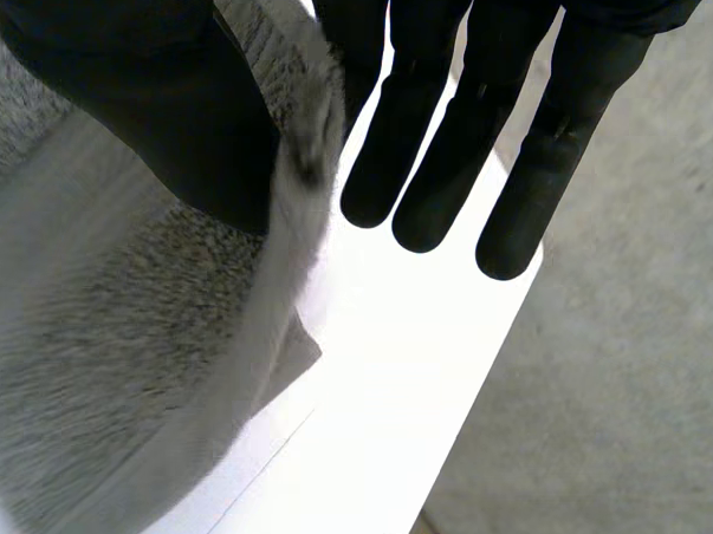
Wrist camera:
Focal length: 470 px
How far is pixel (549, 52) from where the picture was taken in centimeters? Use a full sentence.
From the viewpoint of this photo, pixel (549, 52) is 59.7 centimetres away.
Say whether pixel (623, 207) is located less than 50 centimetres from the camera that shot this.
no
please estimate depth for pixel (441, 376)
Use centimeters. Tell me briefly.
The camera's distance to pixel (441, 376) comes out to 43.8 centimetres.
Find the distance between pixel (588, 286) and the camera. Use centimeters. Tell me briefly.
Measured from the camera, pixel (588, 286) is 72.3 centimetres away.
Check whether the distance from the camera to pixel (643, 275) exceeds 29 centimetres.
yes
Find the depth of pixel (665, 163). Use centimeters. Use a full sentence.
From where the picture was taken, pixel (665, 163) is about 59.0 centimetres away.
